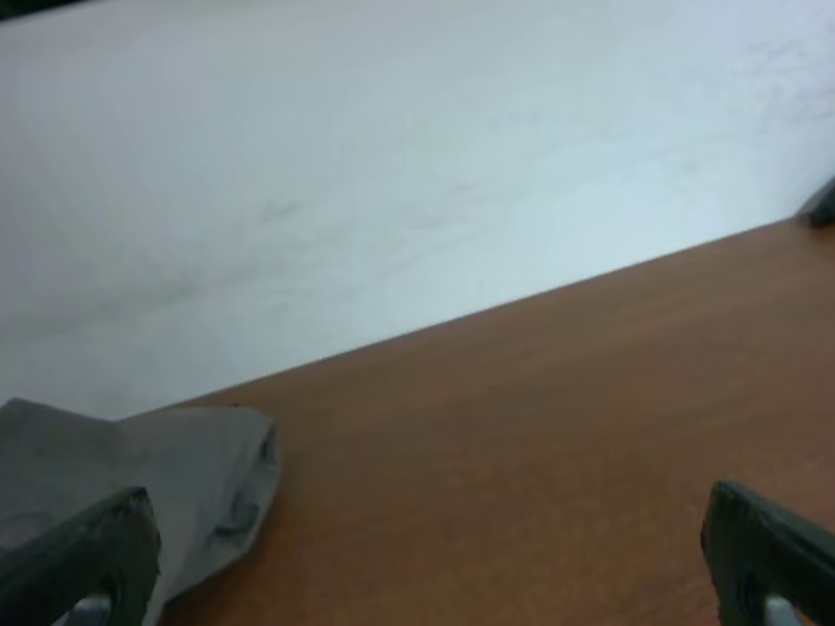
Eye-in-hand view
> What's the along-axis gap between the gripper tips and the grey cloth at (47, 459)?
25.7 cm
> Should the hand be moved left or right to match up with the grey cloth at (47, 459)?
left
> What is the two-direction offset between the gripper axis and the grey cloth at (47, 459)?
29.1 cm left, 21.1 cm down
